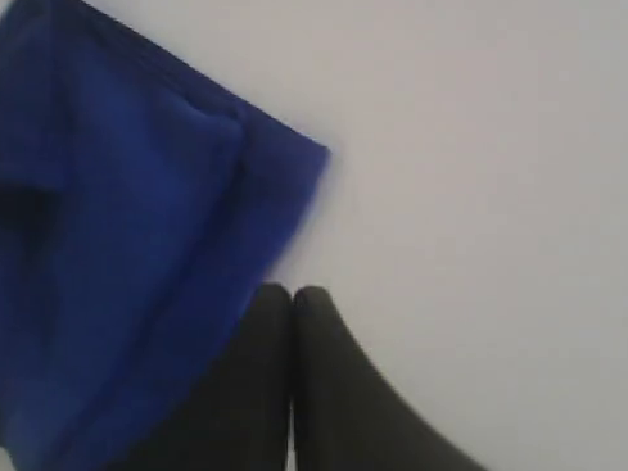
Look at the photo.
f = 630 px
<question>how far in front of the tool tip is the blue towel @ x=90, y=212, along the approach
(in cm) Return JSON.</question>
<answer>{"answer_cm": 16.2}</answer>
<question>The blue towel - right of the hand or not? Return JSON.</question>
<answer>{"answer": false}</answer>
